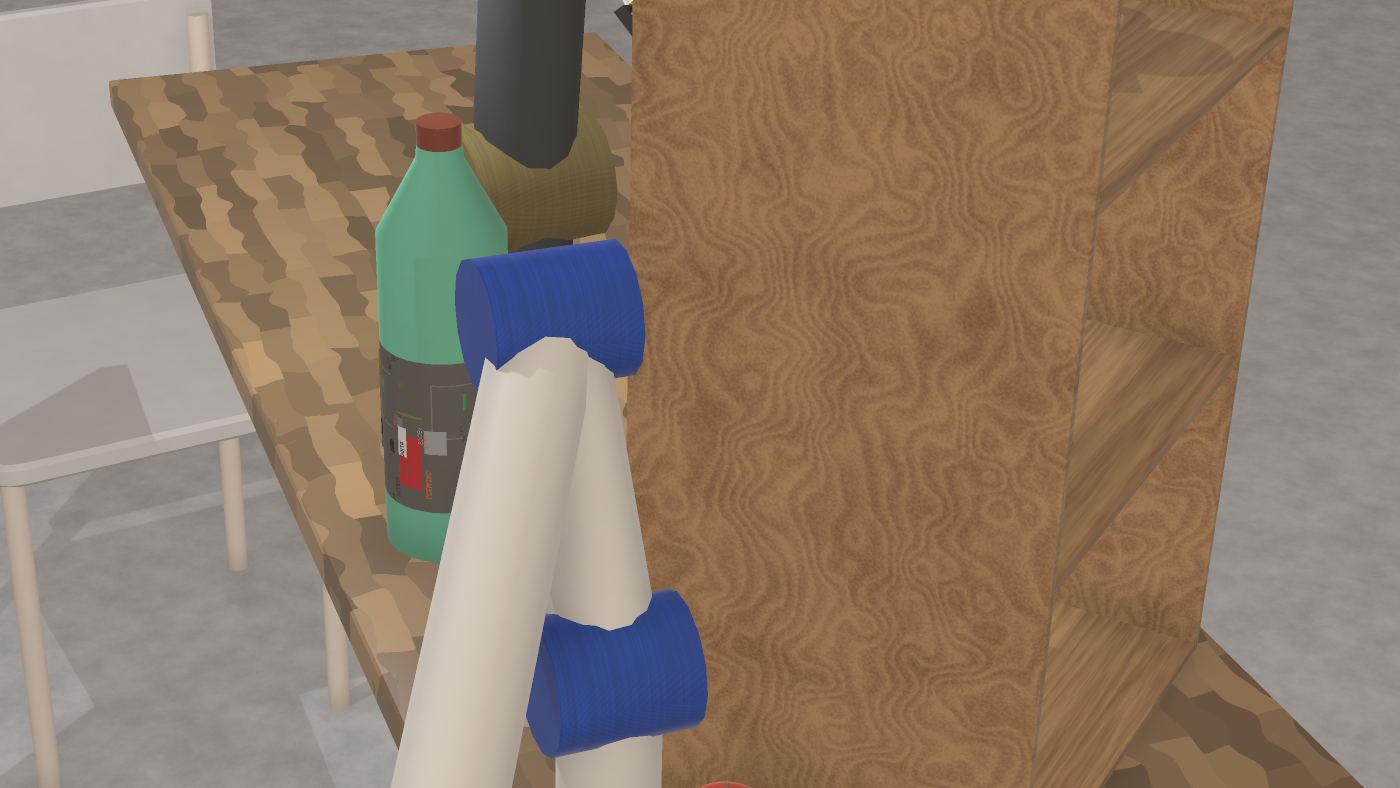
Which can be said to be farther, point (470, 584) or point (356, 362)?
point (356, 362)

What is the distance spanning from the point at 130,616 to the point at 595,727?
220.5 cm

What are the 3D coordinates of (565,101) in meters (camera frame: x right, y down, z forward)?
(-0.104, -0.227, 1.823)

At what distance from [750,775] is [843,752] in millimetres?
70

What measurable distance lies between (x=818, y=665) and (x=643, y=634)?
0.185m

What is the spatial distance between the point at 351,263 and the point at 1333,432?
7.149ft

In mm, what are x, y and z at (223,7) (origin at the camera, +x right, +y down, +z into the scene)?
(-1117, -906, 5510)

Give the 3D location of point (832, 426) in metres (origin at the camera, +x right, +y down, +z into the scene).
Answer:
(0.070, 0.017, 1.242)

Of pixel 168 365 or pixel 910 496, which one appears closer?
pixel 910 496

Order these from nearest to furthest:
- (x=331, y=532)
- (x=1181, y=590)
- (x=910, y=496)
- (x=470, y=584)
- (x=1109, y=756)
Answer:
1. (x=470, y=584)
2. (x=910, y=496)
3. (x=1109, y=756)
4. (x=1181, y=590)
5. (x=331, y=532)

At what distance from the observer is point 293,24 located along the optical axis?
5.417 meters

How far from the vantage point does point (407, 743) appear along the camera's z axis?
1.065m

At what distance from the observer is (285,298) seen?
200.7cm

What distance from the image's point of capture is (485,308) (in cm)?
114.9

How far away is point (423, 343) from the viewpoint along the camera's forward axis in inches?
61.41

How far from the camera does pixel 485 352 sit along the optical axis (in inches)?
45.74

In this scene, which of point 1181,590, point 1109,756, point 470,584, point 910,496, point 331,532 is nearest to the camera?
point 470,584

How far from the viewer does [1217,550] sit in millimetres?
3456

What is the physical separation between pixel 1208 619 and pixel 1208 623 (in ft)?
0.034

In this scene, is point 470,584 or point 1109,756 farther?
point 1109,756

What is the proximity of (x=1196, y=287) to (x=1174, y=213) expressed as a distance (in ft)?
0.162

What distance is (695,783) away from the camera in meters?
1.395

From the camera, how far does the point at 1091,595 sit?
1588 mm
